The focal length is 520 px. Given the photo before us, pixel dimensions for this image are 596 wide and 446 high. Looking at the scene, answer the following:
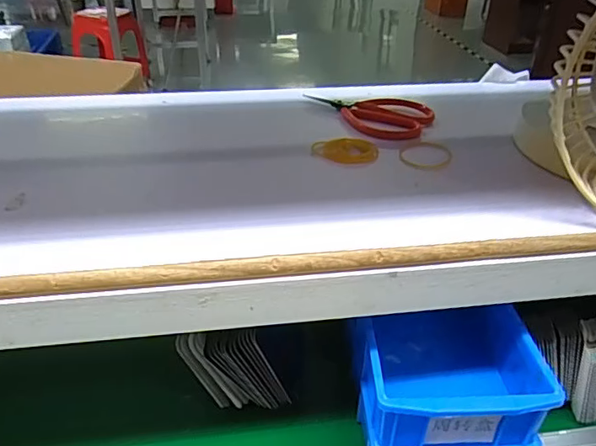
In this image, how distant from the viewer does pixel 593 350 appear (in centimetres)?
45.0

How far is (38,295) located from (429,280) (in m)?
0.248

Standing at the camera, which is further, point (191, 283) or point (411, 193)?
point (411, 193)

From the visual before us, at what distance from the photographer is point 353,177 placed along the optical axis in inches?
16.79

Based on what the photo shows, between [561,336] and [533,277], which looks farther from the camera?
[561,336]

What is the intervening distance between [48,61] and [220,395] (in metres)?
1.428

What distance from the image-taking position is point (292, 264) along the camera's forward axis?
327 mm

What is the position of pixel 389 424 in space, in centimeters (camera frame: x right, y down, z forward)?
(6.8, 14.9, 38.0)

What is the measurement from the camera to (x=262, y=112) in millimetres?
542

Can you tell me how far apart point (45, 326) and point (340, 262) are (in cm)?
18.8

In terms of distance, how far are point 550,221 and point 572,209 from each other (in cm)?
3.0

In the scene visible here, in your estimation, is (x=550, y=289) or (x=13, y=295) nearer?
(x=13, y=295)

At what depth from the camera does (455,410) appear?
14.01 inches

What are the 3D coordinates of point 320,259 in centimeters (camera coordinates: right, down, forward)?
(1.4, 2.3, 32.8)

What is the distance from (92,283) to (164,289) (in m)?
0.042

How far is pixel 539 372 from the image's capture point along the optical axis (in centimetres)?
39.0

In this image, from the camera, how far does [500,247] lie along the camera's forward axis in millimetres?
346

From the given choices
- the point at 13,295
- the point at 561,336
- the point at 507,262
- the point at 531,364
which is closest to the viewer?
the point at 13,295

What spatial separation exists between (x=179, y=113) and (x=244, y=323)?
0.934ft

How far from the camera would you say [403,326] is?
492 mm

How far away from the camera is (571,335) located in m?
0.454

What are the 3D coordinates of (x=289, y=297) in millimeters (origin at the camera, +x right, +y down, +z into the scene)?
(-6, 49, 340)

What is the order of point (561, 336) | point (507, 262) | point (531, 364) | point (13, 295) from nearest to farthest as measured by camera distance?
point (13, 295) < point (507, 262) < point (531, 364) < point (561, 336)
